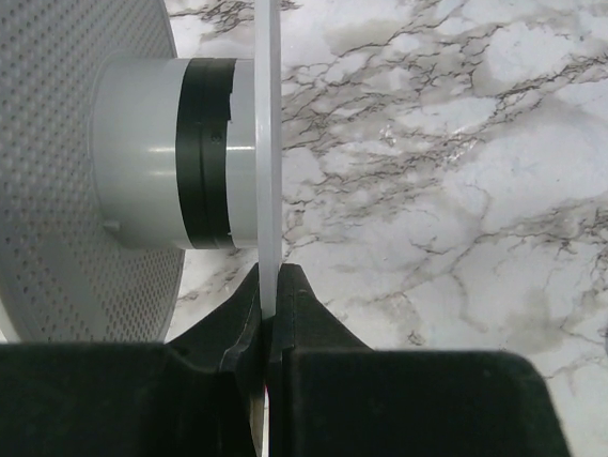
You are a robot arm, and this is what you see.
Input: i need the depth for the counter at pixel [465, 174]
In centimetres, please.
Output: 32 centimetres
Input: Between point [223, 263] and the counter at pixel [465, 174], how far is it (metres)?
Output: 0.19 metres
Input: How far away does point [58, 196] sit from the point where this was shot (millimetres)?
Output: 117 millimetres
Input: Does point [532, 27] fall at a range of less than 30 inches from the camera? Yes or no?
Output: yes
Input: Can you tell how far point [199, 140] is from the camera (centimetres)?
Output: 13 centimetres
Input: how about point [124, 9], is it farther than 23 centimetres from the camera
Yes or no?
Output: no
